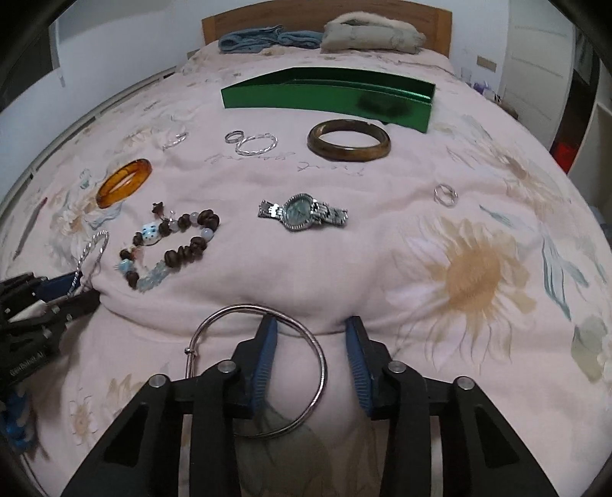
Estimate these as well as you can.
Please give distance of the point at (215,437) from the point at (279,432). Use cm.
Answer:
4.3 cm
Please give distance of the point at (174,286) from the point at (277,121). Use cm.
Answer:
21.0 cm
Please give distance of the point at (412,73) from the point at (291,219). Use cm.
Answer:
81.0 cm
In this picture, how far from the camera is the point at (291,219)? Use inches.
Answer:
5.3 in
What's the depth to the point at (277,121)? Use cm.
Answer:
23.1 cm
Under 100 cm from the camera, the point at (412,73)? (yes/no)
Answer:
Yes
